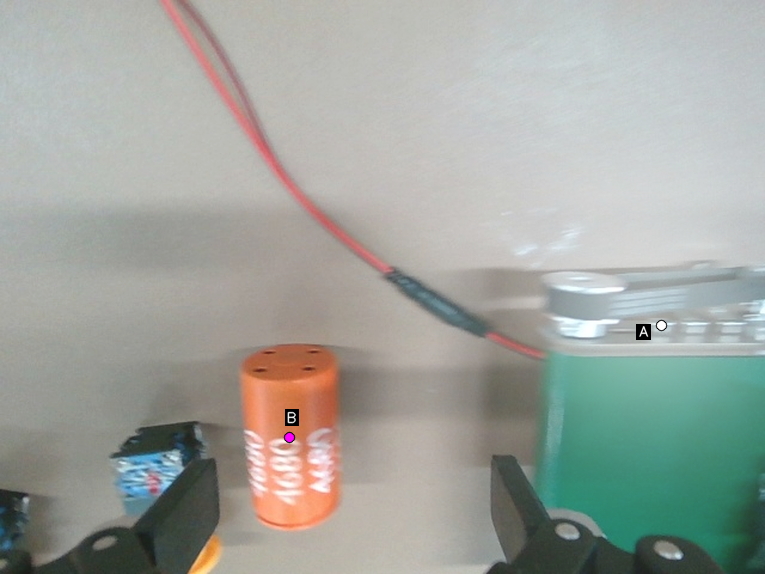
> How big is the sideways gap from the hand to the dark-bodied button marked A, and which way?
To line the gripper up with the dark-bodied button marked A, it needs to move 12.1 cm right.
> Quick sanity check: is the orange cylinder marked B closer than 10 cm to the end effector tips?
yes
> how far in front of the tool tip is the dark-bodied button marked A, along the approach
The along-axis distance from the fingertips to the dark-bodied button marked A works out to 2.4 cm.
